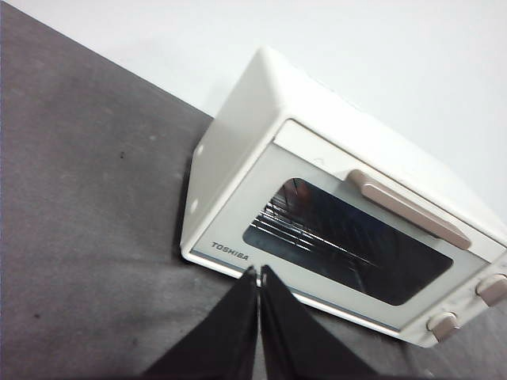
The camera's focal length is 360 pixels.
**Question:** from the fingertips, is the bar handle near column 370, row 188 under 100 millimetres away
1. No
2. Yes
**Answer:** 1. No

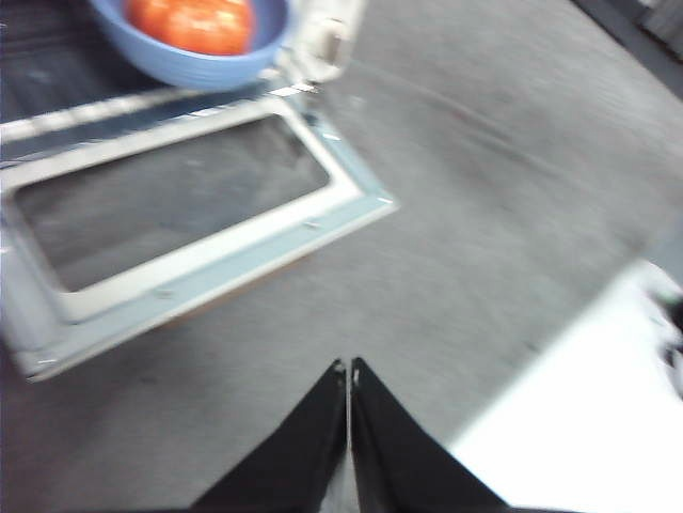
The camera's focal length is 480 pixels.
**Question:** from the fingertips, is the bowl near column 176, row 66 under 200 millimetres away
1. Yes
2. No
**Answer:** 2. No

